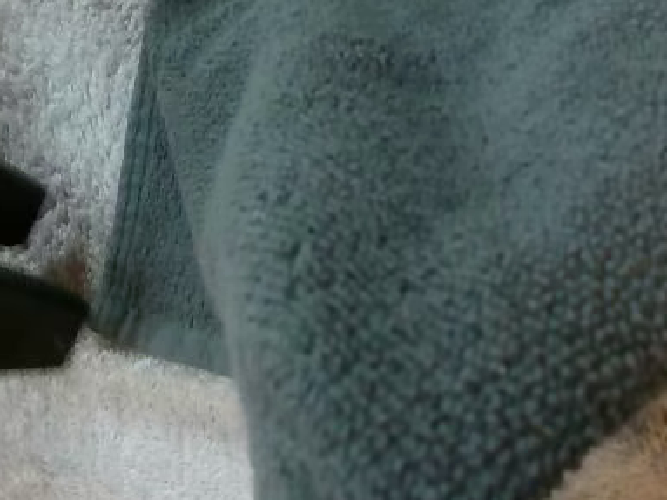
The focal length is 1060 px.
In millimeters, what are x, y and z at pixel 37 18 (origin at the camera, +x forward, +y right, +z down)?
(340, -93, -72)

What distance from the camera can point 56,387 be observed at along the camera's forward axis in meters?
0.325

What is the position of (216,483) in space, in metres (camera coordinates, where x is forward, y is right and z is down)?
(0.302, -0.033, 0.067)

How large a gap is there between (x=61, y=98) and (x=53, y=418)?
99mm

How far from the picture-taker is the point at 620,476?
262mm

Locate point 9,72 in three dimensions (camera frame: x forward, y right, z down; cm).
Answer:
(34.1, -10.2, -5.6)

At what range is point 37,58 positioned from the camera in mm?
338

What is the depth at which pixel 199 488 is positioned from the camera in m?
0.303

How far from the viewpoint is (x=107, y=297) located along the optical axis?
0.322 m

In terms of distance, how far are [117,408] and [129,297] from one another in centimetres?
3.4

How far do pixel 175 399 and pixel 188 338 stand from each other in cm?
1.8

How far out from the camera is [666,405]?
260 millimetres

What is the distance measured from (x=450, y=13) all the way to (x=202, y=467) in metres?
0.144

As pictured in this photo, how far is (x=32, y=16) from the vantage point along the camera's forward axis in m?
0.340

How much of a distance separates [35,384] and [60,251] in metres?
0.042

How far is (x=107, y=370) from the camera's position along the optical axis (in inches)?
12.55

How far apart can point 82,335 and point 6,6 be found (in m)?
0.109

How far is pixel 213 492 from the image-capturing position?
0.990 ft
